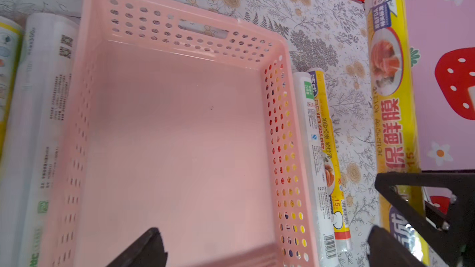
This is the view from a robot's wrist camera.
**how far left-right is the pink basket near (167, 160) relative to the hand
(Unit: centimeters) No need to be exact. Reply in plain English.**
13cm to the left, approximately.

**The white roll near (314, 155), left of the hand or right of it? Reply in plain English.**
My answer: right.

**If the hand keeps moving straight where it points, how far until the fingertips are level with the pink basket? (Unit: centimeters) No need to be exact. Reply in plain English.**
About 17cm, forward only.

**How far forward, along the gripper's axis, is the white roll near (314, 155) from the tips of the jaws? (Unit: centimeters) No need to be exact. Reply in plain English.**
Approx. 22cm.

